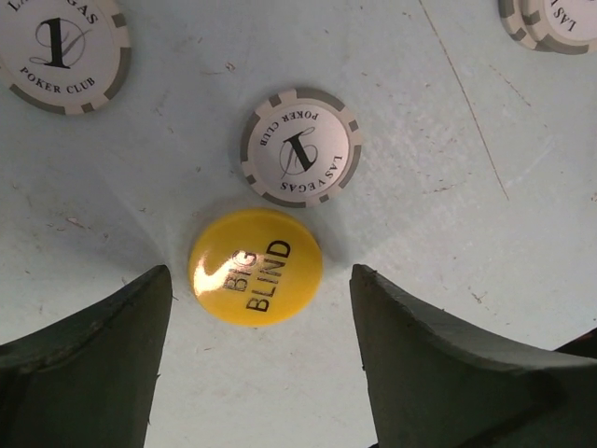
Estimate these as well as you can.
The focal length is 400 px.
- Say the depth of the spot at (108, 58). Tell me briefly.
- Its depth is about 11.0 centimetres.
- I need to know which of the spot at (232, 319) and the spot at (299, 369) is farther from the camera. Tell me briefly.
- The spot at (299, 369) is the more distant one.
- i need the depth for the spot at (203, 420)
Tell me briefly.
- 19.0 centimetres, roughly.
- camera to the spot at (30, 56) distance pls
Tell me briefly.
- About 10.6 centimetres from the camera.
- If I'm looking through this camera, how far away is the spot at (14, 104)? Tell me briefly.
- Roughly 11.3 centimetres.
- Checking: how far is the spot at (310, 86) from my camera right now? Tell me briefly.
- It's roughly 12.6 centimetres from the lens.
